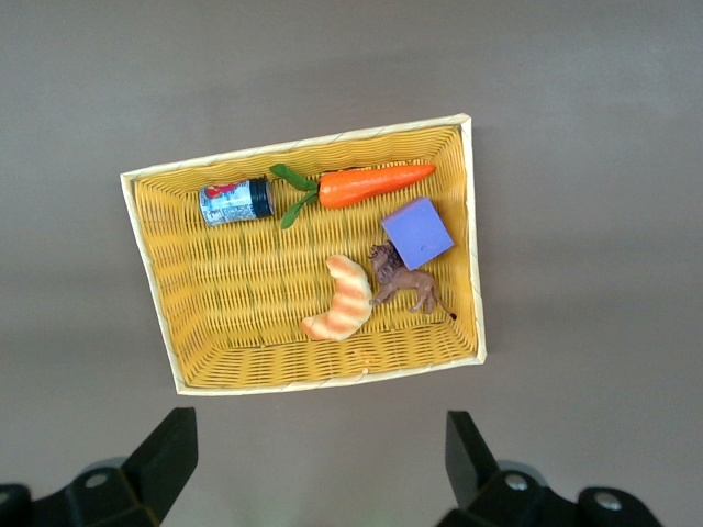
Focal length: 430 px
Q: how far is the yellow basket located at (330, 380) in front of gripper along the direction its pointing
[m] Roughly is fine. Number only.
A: 0.35
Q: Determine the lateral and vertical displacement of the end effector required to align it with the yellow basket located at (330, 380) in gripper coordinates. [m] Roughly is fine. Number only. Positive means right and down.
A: -0.02, 0.12
